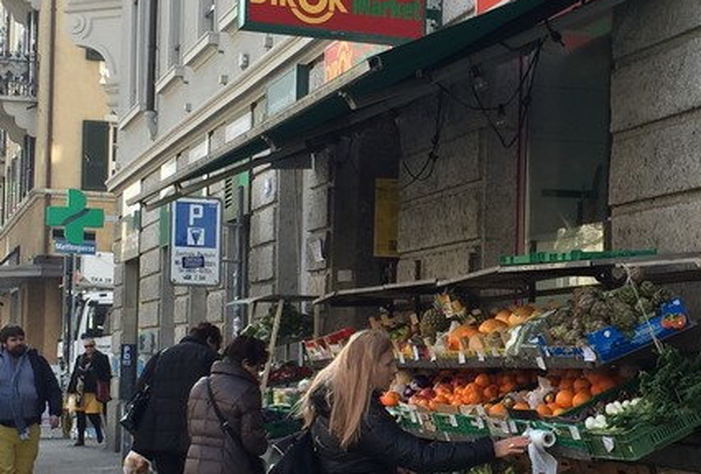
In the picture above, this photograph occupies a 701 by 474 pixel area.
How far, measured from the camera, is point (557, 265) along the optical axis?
6.42 metres

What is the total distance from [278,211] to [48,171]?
79.8ft

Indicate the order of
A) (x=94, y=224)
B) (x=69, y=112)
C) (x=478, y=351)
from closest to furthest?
(x=478, y=351) < (x=94, y=224) < (x=69, y=112)

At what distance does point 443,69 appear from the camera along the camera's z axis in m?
9.00

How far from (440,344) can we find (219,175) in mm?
5109

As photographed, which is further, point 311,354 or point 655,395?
point 311,354

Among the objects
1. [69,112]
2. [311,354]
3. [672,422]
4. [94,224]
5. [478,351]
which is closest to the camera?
[672,422]

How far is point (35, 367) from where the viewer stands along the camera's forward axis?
12546 millimetres

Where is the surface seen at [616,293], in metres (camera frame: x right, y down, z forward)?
(1.27, 0.27, 6.18)

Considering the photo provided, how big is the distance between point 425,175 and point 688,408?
5.73 m

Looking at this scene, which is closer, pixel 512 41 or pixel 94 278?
pixel 512 41

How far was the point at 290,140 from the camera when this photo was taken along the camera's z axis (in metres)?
11.3

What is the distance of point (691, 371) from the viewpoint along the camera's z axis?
225 inches

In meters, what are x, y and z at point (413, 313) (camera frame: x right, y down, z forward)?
(0.49, 0.60, 10.20)

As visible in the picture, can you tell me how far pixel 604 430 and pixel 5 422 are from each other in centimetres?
792

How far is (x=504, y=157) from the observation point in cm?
977

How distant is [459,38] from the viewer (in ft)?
24.7

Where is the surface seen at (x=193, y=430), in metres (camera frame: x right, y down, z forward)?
(-1.02, 1.26, 8.59)

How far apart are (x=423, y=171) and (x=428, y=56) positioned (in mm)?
3123

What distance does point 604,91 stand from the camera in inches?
340

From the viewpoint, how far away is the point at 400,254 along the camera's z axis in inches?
453

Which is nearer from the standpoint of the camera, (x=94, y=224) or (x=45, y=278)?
(x=94, y=224)

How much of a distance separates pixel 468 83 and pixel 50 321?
32042 millimetres
